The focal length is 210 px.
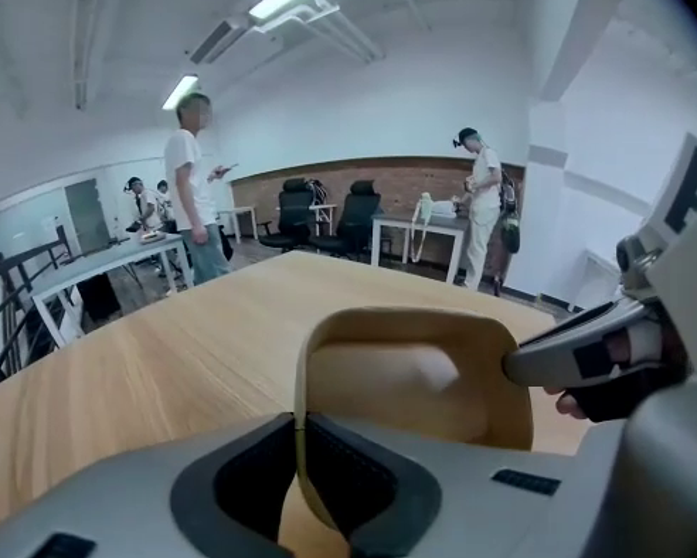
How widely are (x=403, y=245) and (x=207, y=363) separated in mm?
2900

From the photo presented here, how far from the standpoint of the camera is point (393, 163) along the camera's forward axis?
263.3 cm

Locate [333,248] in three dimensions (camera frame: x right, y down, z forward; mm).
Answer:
(-143, -305, 2129)

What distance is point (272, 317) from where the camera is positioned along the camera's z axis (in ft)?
1.163

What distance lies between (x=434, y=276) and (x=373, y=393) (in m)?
2.655

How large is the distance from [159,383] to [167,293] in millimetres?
2474

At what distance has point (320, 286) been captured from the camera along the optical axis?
19.01 inches

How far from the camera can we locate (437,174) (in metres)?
2.440

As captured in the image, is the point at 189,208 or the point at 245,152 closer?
the point at 189,208

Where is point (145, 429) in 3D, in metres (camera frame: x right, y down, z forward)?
(-0.209, 0.157, 0.124)

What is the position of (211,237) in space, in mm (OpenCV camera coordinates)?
(-799, -275, 1105)

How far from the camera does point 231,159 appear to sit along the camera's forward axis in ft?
12.716

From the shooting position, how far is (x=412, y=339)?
0.151 metres

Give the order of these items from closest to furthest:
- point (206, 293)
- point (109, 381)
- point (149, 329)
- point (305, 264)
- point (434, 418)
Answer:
point (434, 418), point (109, 381), point (149, 329), point (206, 293), point (305, 264)

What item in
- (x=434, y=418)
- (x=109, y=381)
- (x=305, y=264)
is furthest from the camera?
(x=305, y=264)

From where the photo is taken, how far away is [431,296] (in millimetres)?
470

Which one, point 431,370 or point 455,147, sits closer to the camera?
point 431,370

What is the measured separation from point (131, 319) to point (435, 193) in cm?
291.3

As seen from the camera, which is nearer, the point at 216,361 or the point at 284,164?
the point at 216,361

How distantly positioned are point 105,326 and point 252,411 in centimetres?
42.3

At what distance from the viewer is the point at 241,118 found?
334.4cm

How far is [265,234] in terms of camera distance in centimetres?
426.0

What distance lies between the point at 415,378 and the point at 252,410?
16.8 centimetres
